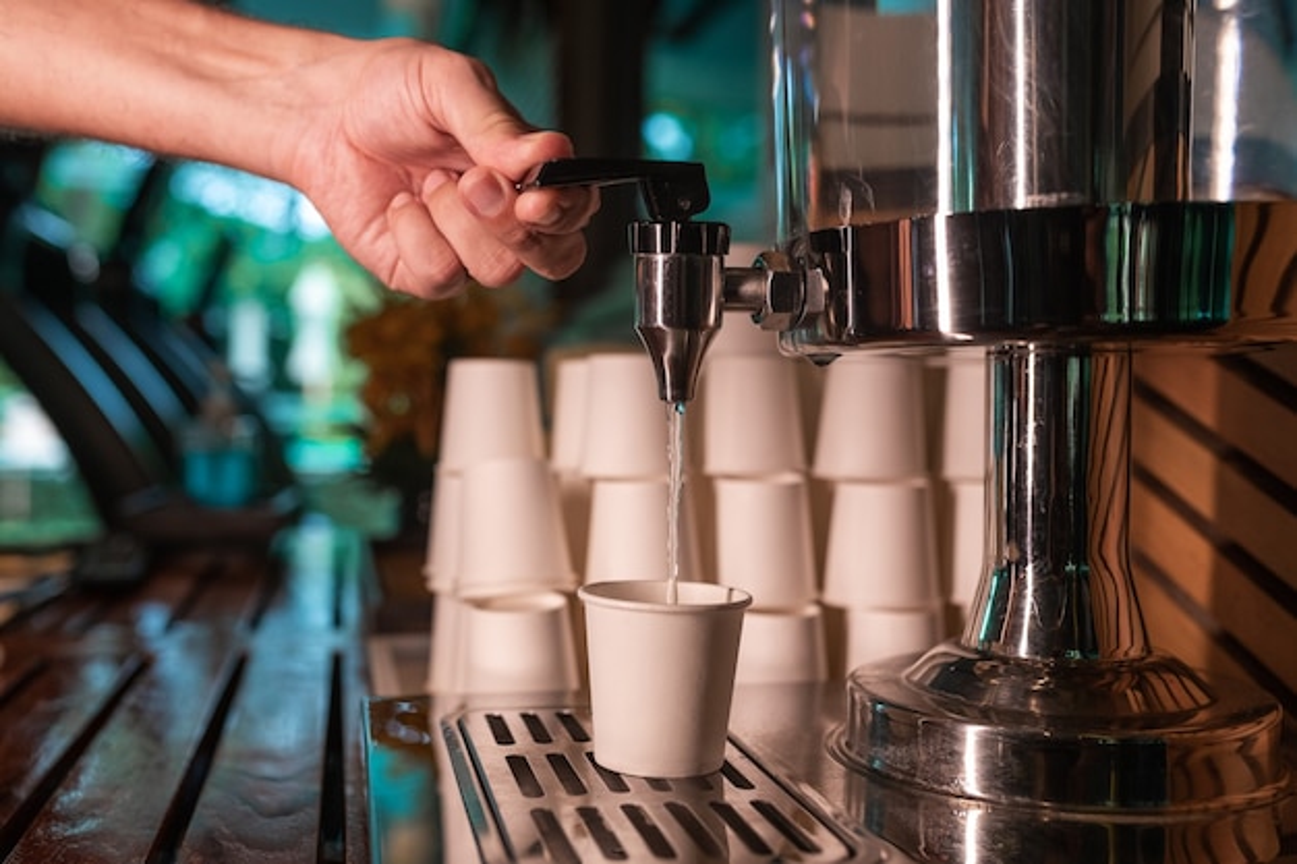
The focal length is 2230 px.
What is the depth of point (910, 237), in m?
0.910
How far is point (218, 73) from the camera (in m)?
1.192
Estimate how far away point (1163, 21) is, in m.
0.905
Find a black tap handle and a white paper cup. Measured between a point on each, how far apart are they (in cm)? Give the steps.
Black tap handle: pixel (651, 177), depth ≈ 92.1 cm
White paper cup: pixel (661, 674), depth ≈ 92.2 cm
Offset across the image ≈ 20.6 cm
Depth offset = 92.2 - 92.1 = 0.1 cm
Total distance = √(offset across the image² + depth offset²) = √(20.6² + 0.1²) = 20.6 cm
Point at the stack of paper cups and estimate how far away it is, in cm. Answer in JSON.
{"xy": [496, 541], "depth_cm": 120.5}
